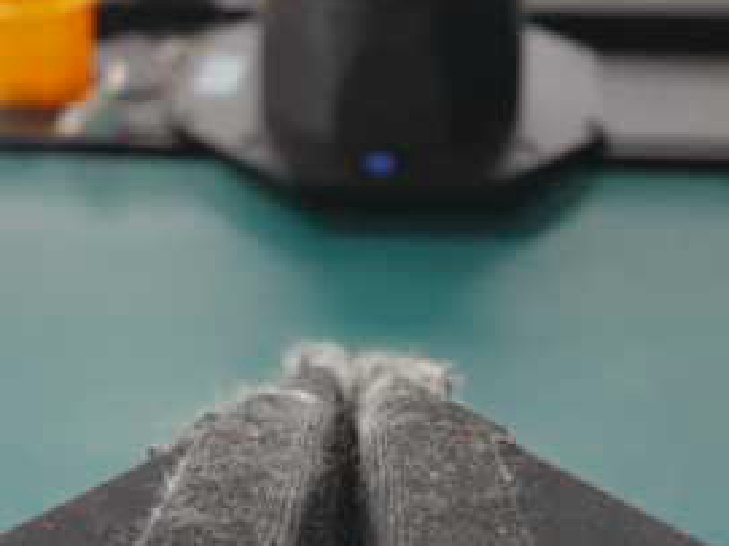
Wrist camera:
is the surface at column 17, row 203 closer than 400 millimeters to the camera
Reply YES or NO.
NO

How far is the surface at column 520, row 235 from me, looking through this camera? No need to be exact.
769 millimeters

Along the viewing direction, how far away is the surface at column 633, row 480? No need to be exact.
616 millimeters

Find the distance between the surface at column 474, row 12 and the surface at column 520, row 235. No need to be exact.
99 millimeters

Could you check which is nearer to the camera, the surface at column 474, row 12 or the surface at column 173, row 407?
the surface at column 173, row 407

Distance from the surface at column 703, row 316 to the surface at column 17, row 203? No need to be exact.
303 millimeters

